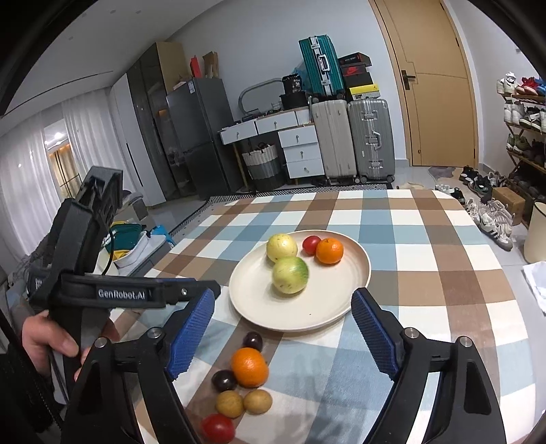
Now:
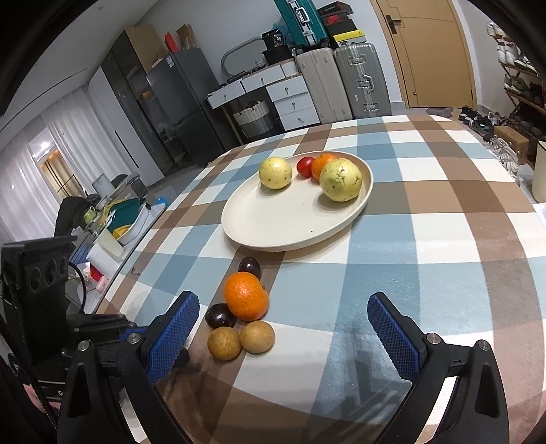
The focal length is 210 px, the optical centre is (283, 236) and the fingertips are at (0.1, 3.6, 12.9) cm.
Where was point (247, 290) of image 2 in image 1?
[252, 365]
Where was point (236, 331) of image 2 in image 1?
[240, 396]
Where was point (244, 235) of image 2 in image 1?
[249, 310]
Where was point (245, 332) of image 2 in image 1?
[248, 399]
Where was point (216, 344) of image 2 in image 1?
[222, 404]
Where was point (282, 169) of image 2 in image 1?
[289, 249]
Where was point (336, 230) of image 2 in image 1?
[330, 321]
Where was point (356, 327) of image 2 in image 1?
[339, 401]
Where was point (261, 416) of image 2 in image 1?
out of view
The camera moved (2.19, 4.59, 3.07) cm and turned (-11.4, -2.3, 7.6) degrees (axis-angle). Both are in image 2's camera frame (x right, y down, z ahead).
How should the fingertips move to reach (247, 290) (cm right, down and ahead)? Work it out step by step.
Same point in image 1: (252, 365)
Lens distortion: large, but it has little effect on this depth
With the camera's turn undone = (252, 365) rotated by (11.4, 2.3, -7.6) degrees = (276, 315)
Disparity in x = 276 - 247 = 29 px
Pixels from centre = 276 - 283 = -7 px
Depth = (focal length * move right - pixels from centre * move ahead) / disparity = (210 * 2.19 - (-7) * 3.07) / 29 = (459.9 - (-21.49)) / 29 = 481.39 / 29 = 16.6 cm
Right of the camera = (x - centre x) * depth / focal length = (247 - 283) * 16.6 / 210 = -2.8 cm
Down from the camera = (y - centre y) * depth / focal length = (290 - 236) * 16.6 / 210 = 4.3 cm
Offset = (right, down, depth) - fingertips = (-2.8, 4.3, 16.6) - (0.1, 3.6, 12.9) = (-2.9, 0.7, 3.7) cm
Between the fingers? no
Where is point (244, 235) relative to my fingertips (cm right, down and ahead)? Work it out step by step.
Same point in image 1: (249, 310)
Lens distortion: too large to triangulate
Depth ~ 25.6 cm
Right of the camera = (x - centre x) * depth / focal length = (244 - 283) * 25.6 / 210 = -4.8 cm
Down from the camera = (y - centre y) * depth / focal length = (235 - 236) * 25.6 / 210 = -0.1 cm
Offset = (right, down, depth) - fingertips = (-4.8, -0.1, 25.6) - (0.1, 3.6, 12.9) = (-4.9, -3.7, 12.7) cm
Between the fingers? no
